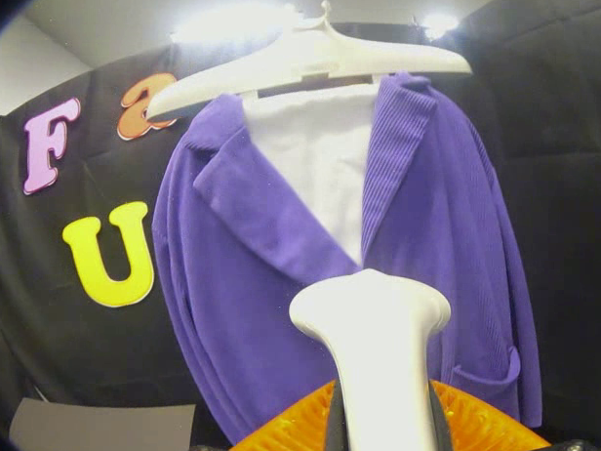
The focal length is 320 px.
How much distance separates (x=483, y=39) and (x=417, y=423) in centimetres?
93.1

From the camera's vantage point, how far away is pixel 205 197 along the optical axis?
0.850ft

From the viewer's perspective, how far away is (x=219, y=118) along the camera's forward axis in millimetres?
270

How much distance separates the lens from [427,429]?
81 mm

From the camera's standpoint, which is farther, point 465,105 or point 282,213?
point 465,105

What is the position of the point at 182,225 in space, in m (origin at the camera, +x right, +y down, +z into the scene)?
(-0.108, -0.001, 0.280)

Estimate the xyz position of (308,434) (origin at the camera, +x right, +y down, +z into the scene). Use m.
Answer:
(-0.003, 0.077, 0.084)

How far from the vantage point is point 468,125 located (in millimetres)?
277

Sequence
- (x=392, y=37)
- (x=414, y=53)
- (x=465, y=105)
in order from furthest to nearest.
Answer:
(x=392, y=37)
(x=465, y=105)
(x=414, y=53)

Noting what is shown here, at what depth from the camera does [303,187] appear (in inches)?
11.25

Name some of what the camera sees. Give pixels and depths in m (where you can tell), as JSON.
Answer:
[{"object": "white garment steamer", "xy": [377, 343], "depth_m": 0.126}, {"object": "purple jacket", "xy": [260, 274], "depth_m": 0.275}, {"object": "grey board", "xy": [94, 445]}, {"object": "white shirt", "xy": [323, 157], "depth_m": 0.286}, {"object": "white hanger", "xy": [308, 60]}]

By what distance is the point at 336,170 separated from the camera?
28.4 cm

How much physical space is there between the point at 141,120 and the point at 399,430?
1.00 metres

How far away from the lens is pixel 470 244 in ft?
0.84

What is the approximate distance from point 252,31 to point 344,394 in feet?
3.63

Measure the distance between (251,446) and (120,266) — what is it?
2.926ft

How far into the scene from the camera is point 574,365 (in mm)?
460

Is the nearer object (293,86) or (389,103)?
(389,103)
